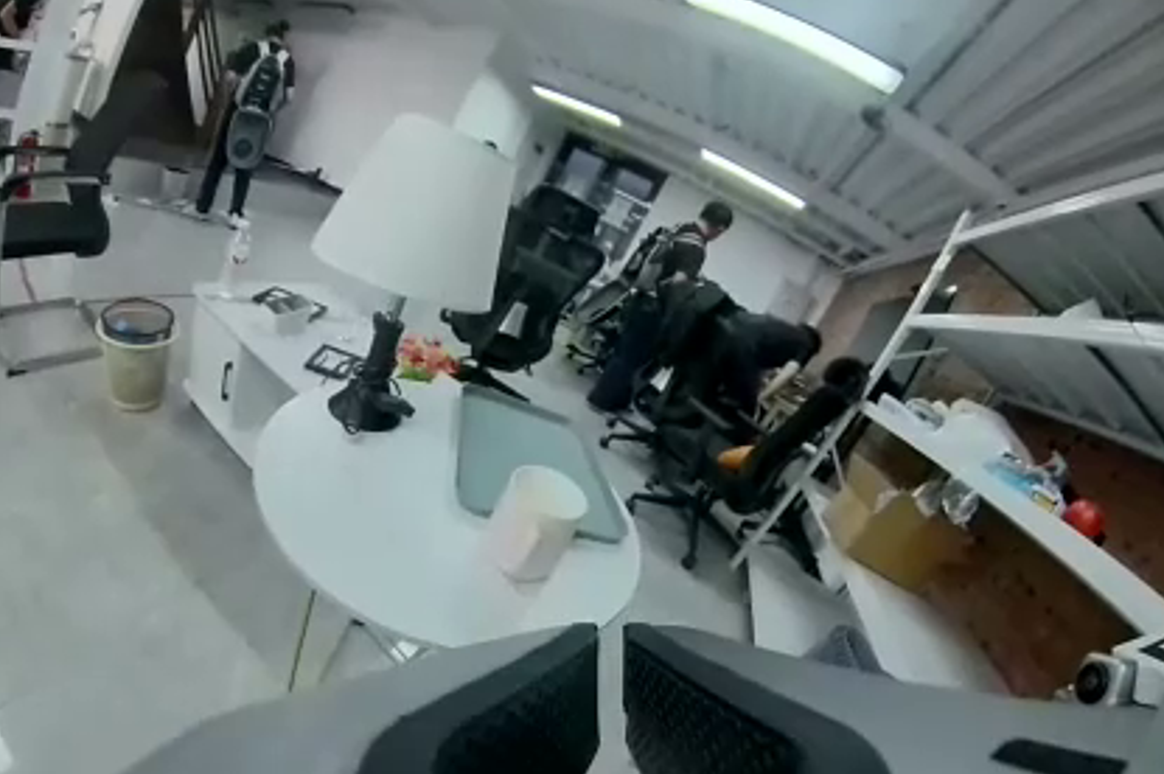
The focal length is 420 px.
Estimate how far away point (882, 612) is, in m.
0.91
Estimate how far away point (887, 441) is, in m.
2.32
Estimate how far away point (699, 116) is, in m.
3.96
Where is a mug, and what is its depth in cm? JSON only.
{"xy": [537, 523], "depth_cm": 37.6}
